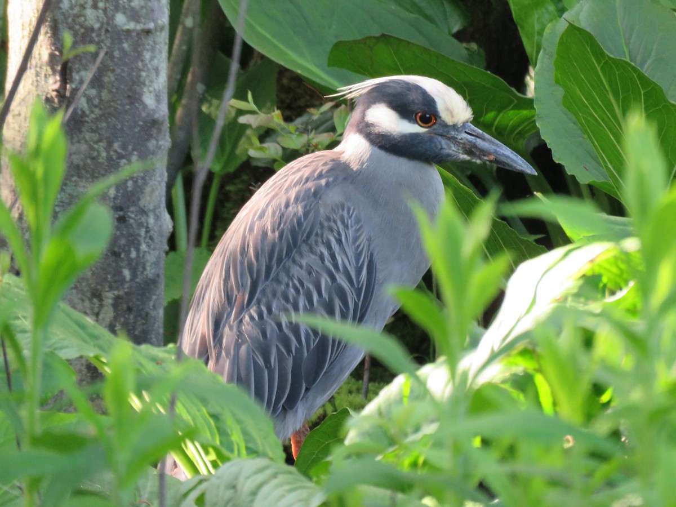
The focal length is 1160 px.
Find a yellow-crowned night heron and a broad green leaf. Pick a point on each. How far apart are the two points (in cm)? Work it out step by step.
Yellow-crowned night heron: at (330, 246), depth ≈ 88.2 cm
Broad green leaf: at (450, 71), depth ≈ 94.9 cm
Difference in the image plane ≈ 17.4 cm
Depth difference = 94.9 - 88.2 = 6.7 cm
Distance = √(difference in the image plane² + depth difference²) = √(17.4² + 6.7²) = 18.6 cm
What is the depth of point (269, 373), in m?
0.865
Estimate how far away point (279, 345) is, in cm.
86.9
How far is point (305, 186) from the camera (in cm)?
88.4
